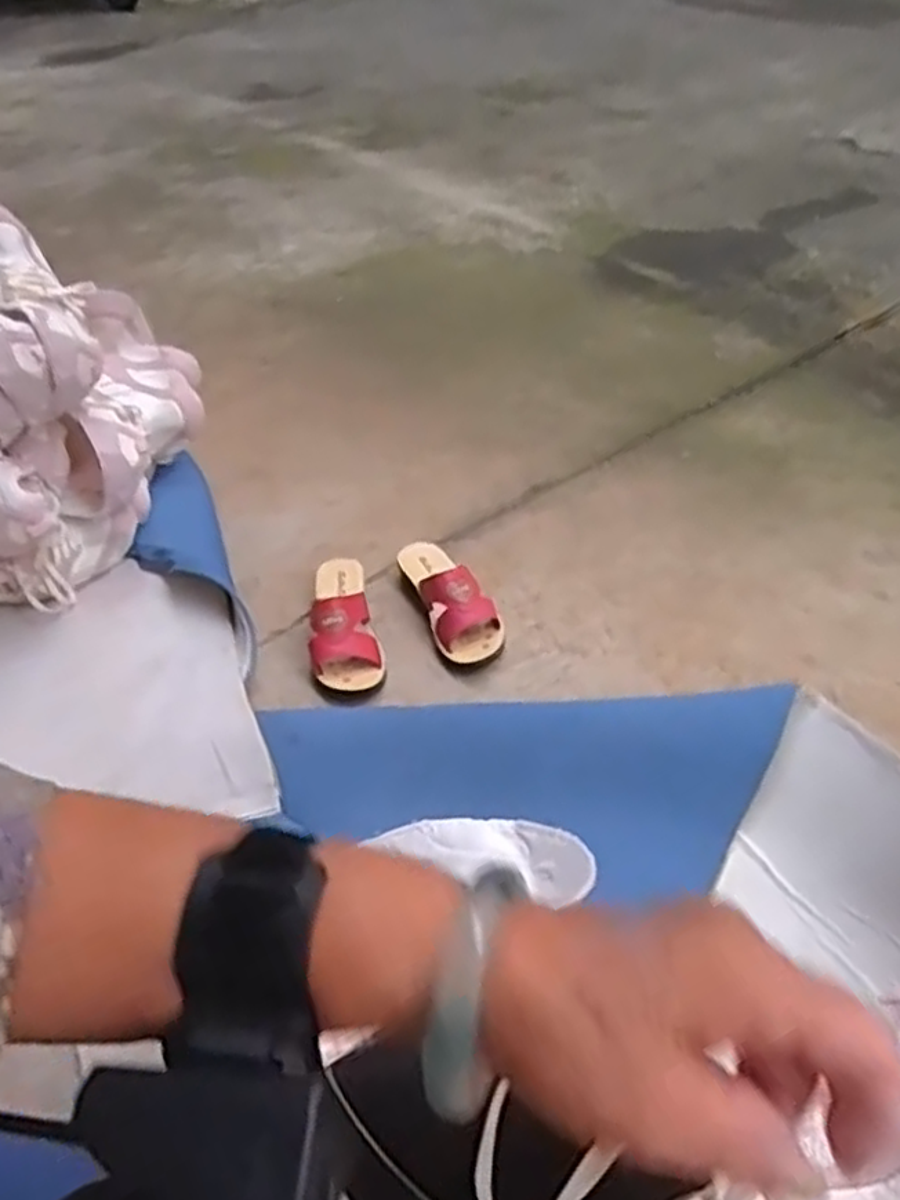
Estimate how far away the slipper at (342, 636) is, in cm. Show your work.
Edges: (334, 558), (354, 696)
Actual size parallel to the image plane ~ 17.5 cm
Size in the image = sqrt((354 - 334)**2 + (696 - 558)**2) = 139 px
Focal length ~ 880 px
Distance from the camera = focal length * actual size / size in the image = 880 * 17.5 / 139 = 110.8 cm
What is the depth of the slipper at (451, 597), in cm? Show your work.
Edges: (425, 541), (482, 665)
Actual size parallel to the image plane ~ 17.3 cm
Size in the image = sqrt((482 - 425)**2 + (665 - 541)**2) = 136 px
Distance from the camera = focal length * actual size / size in the image = 880 * 17.3 / 136 = 111.9 cm
